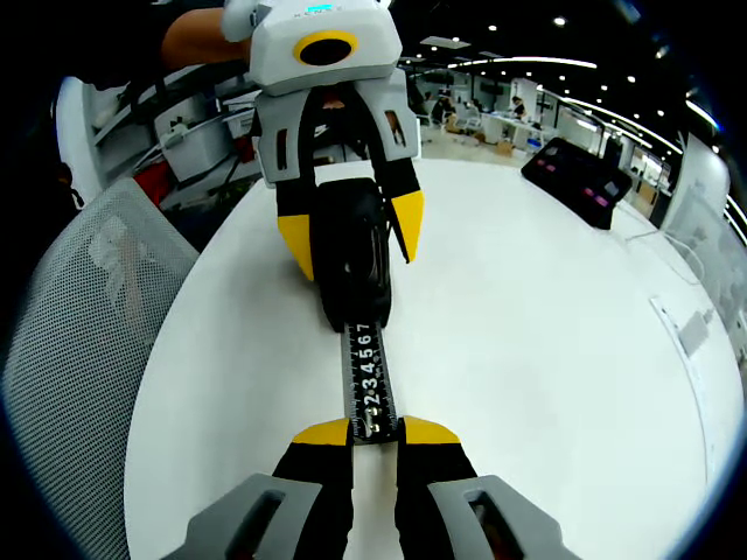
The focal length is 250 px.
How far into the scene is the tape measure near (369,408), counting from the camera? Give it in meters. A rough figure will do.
0.12
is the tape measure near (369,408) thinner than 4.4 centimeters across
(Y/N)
Y
